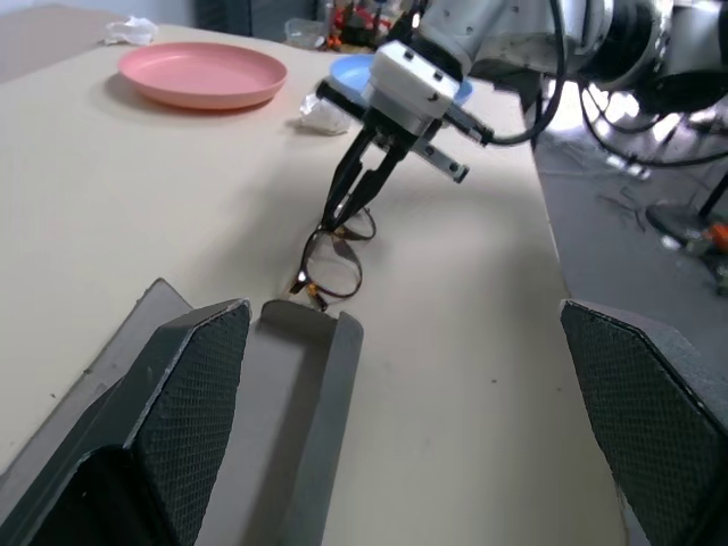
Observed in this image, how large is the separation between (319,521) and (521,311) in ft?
0.649

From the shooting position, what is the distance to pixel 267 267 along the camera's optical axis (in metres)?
0.302

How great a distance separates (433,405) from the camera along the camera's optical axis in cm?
23.6

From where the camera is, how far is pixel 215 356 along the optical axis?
8.2 cm

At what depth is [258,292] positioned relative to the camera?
282 millimetres

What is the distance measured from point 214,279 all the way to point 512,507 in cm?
21.1

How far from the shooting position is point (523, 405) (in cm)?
24.4

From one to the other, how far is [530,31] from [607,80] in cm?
9.9

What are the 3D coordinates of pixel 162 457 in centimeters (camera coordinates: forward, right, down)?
(6.2, -2.8, 2.5)

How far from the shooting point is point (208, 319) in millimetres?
82

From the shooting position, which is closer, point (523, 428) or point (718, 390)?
point (718, 390)

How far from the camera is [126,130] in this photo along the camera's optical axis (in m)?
0.435

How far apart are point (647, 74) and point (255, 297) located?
12.89 inches

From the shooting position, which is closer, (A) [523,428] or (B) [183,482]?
(B) [183,482]

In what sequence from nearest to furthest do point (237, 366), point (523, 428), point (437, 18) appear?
1. point (237, 366)
2. point (523, 428)
3. point (437, 18)

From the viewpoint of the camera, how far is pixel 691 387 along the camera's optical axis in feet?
0.209

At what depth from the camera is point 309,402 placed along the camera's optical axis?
22.7 centimetres

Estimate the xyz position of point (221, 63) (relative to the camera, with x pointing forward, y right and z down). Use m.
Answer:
(0.594, -0.192, -0.288)

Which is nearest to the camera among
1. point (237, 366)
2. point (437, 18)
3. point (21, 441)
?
point (237, 366)

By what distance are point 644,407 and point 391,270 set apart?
24.8 centimetres

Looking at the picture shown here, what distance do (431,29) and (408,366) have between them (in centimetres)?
21.3

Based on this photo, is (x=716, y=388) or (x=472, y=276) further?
(x=472, y=276)

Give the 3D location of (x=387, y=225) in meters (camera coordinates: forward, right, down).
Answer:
(0.360, 0.018, -0.042)
